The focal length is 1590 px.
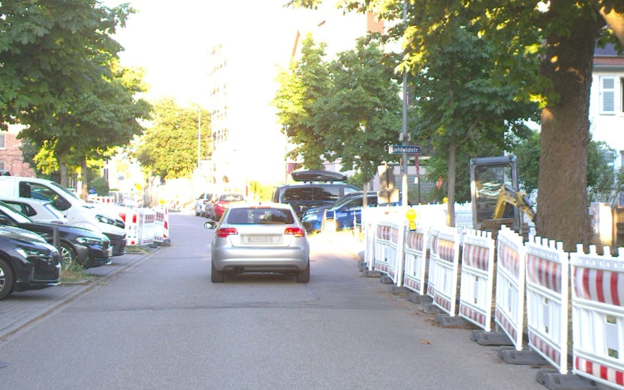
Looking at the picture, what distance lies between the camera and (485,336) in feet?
56.6

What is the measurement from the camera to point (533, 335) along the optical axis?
587 inches

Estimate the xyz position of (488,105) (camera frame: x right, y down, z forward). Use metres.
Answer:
(4.39, -2.21, 39.29)

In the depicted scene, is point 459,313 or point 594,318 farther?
point 459,313

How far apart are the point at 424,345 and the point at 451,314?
4.54 m

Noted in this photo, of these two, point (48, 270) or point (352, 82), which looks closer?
point (48, 270)

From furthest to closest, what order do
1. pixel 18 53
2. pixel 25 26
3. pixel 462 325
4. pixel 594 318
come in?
pixel 18 53 > pixel 25 26 > pixel 462 325 > pixel 594 318

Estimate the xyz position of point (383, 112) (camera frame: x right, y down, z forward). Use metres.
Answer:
(2.58, -2.96, 57.14)

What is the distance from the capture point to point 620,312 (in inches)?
469

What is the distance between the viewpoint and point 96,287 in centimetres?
2604

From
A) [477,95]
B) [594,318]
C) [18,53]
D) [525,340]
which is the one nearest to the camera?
[594,318]

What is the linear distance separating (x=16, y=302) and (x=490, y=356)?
8.87m

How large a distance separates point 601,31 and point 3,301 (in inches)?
396

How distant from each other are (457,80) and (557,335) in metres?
26.3

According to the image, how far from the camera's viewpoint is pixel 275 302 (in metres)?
21.9

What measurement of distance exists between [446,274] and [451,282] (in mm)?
2087

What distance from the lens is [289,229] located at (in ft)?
88.6

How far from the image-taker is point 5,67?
89.9ft

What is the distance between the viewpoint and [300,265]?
1064 inches

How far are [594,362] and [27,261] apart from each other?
489 inches

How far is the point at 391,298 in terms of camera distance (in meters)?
23.0

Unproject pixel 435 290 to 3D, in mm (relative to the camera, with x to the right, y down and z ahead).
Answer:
(1807, 1388, 23188)

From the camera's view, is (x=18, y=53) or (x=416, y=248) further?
(x=18, y=53)
